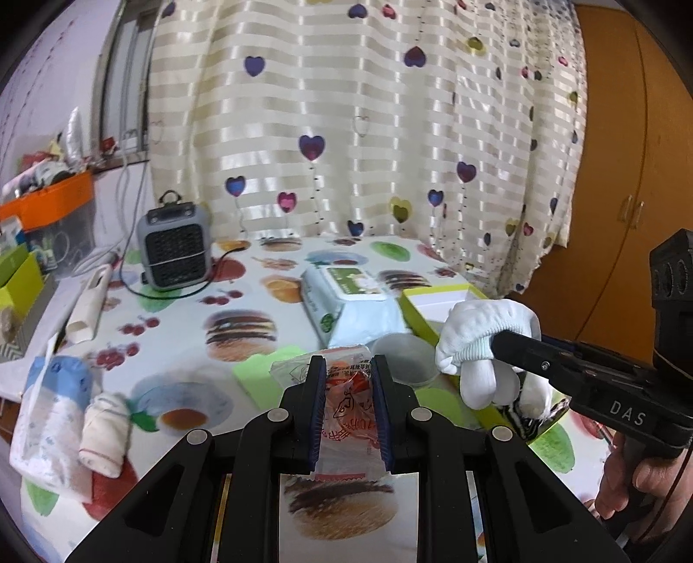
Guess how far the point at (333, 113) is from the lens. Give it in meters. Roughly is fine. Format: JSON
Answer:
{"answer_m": 0.49}
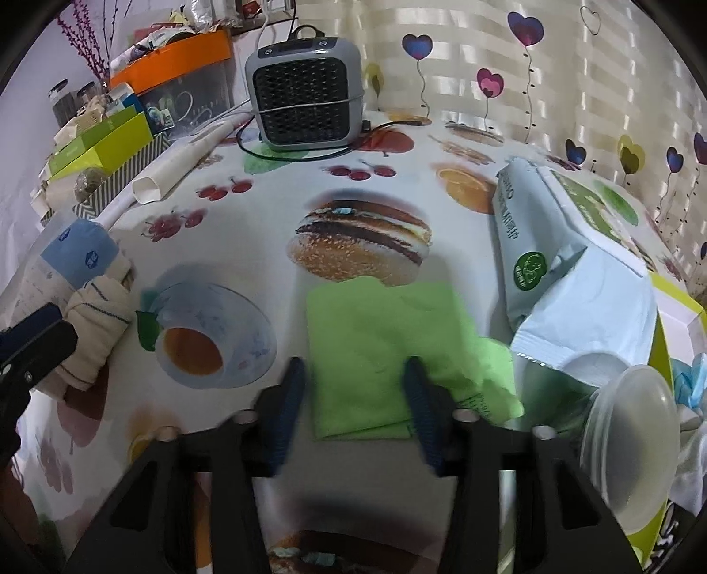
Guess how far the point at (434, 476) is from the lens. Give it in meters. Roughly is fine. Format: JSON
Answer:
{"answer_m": 0.10}
